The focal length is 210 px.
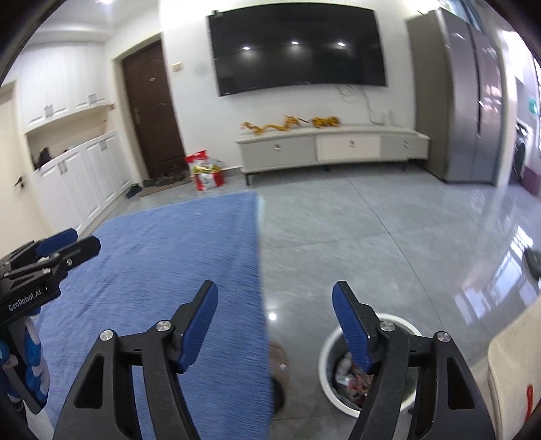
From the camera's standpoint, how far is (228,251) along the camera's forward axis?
13.85 inches

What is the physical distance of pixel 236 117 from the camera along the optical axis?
168.9 cm

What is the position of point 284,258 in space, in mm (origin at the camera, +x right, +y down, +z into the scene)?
(48, 133, 996)

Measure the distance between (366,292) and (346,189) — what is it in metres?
0.965

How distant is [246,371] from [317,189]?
149.6 cm

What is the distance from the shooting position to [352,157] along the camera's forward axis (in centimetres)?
165.3

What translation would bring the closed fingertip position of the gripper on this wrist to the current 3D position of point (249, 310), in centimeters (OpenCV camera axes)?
(-3.3, 6.4, 12.0)

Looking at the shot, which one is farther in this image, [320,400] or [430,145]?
[430,145]

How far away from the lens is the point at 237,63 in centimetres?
133.8

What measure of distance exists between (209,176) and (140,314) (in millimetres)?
1721

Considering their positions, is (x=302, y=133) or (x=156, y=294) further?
(x=302, y=133)

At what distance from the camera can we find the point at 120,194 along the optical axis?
215.1 cm

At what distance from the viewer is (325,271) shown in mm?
891

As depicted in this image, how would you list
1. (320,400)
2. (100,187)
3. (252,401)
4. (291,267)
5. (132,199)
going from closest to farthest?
(252,401) < (320,400) < (291,267) < (100,187) < (132,199)

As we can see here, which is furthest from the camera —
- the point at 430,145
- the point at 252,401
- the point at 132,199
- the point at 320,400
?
the point at 132,199

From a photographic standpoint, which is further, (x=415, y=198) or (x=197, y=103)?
(x=197, y=103)

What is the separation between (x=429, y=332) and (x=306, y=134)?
5.113 ft

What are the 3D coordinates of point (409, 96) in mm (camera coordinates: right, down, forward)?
(1396, -1386, 1480)

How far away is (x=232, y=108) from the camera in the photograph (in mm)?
1640

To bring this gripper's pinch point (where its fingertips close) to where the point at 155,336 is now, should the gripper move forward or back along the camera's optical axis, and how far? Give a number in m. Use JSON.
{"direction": "back", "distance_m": 0.064}

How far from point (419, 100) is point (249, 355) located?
2.419 m

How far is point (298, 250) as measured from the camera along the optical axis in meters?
1.030

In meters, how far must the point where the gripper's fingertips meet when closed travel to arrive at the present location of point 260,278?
0.165

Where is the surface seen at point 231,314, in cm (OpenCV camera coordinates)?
(-5.5, 10.8, 24.8)

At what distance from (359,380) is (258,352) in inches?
14.21

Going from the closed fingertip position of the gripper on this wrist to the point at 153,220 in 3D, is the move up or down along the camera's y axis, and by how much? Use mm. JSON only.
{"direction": "up", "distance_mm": 63}

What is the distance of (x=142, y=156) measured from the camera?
7.988 feet
